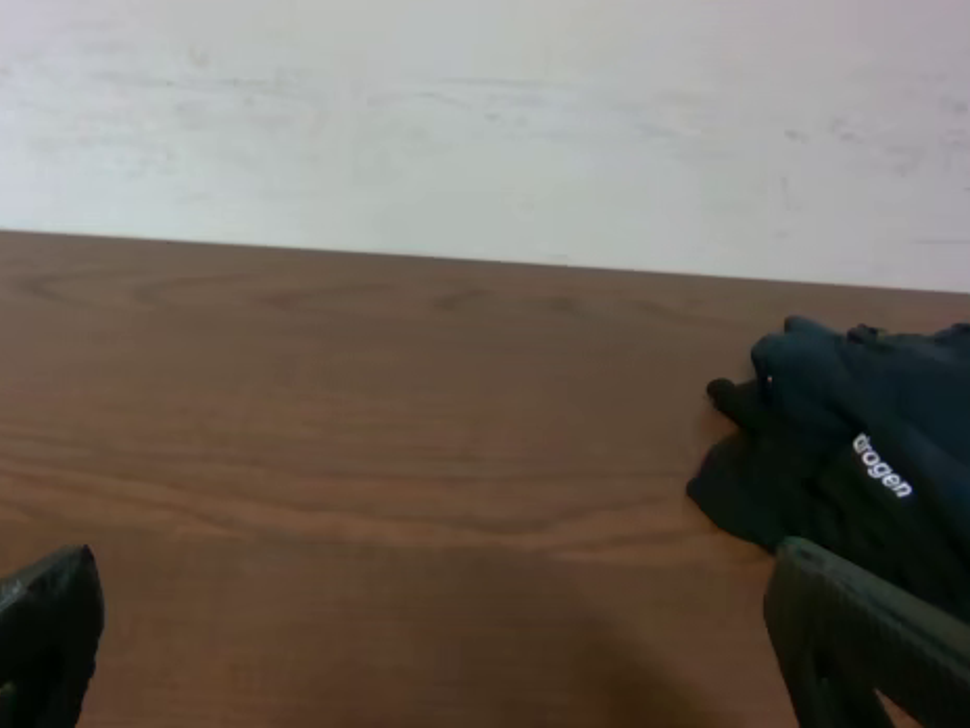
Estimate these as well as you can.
the black garment at <914, 449> left/right of gripper: Right.
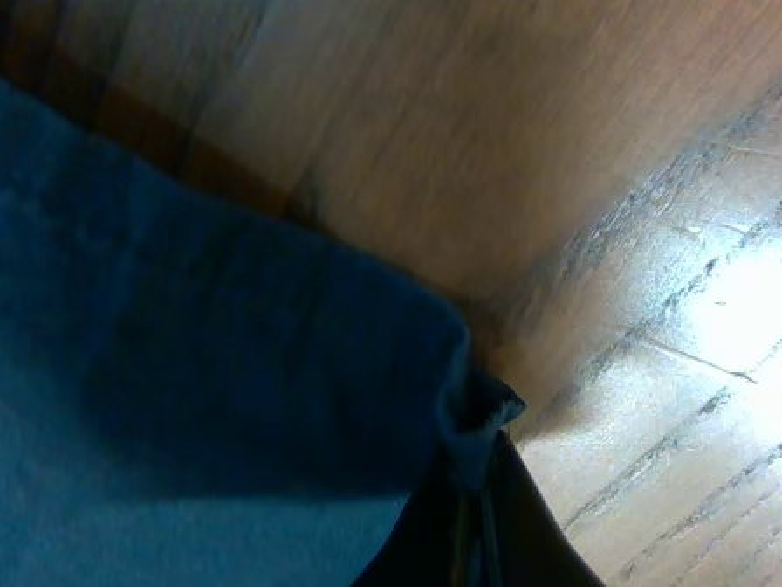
the navy garment at <201, 392> left/right of gripper: Left.
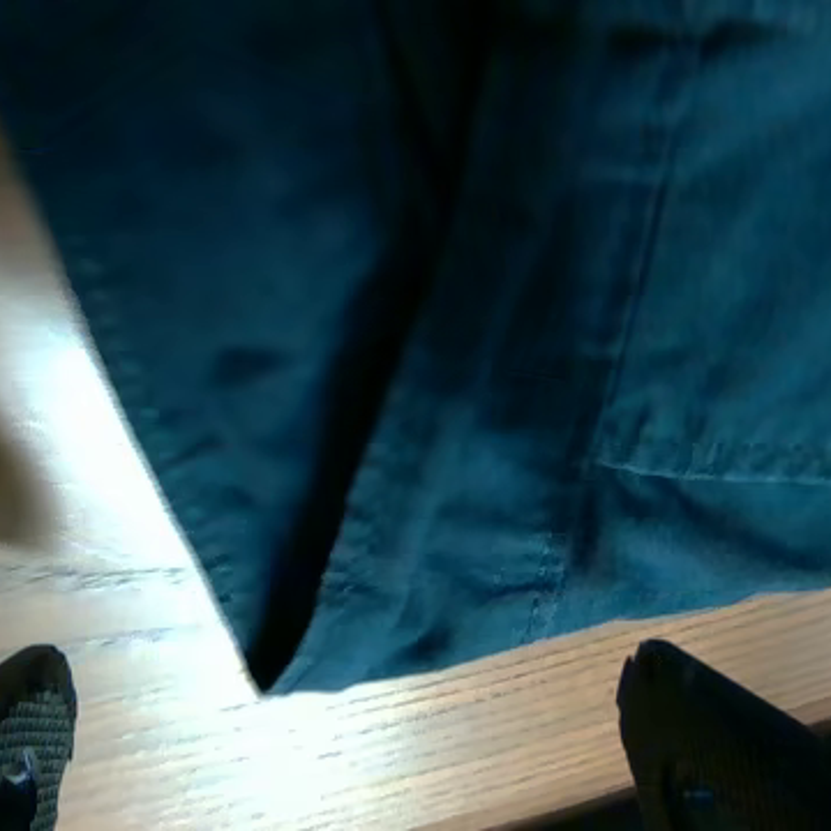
the navy garment at <578, 285> left/right of gripper: Right.
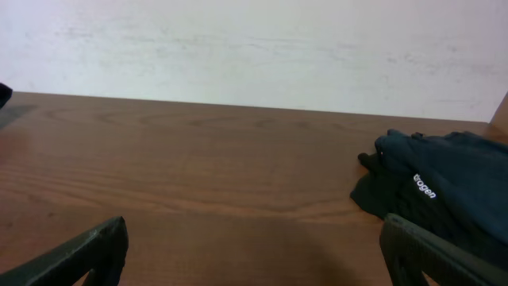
the black garment at <408, 183> left/right of gripper: Right.
